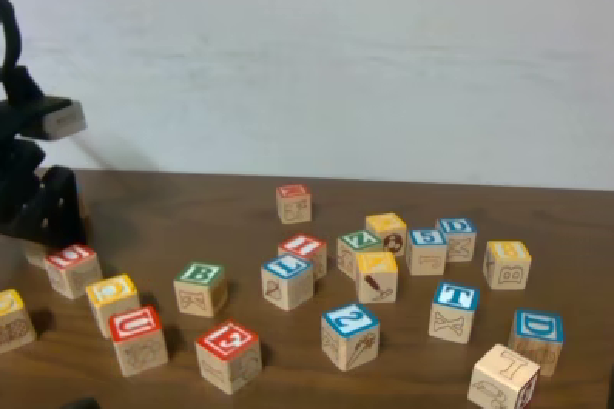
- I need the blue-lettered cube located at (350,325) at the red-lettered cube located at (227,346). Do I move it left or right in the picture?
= left
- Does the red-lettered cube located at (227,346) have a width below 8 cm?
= yes
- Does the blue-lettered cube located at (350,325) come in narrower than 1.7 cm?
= no
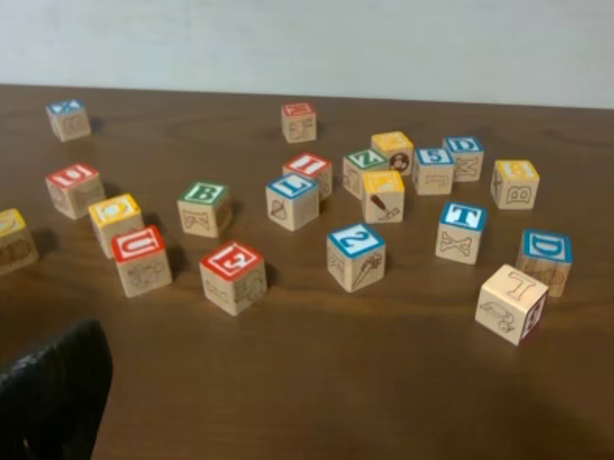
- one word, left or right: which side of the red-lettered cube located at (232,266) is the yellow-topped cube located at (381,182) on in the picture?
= right
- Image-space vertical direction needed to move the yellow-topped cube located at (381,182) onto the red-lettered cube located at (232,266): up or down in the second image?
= down
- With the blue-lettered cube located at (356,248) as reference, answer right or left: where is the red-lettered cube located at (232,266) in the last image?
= left
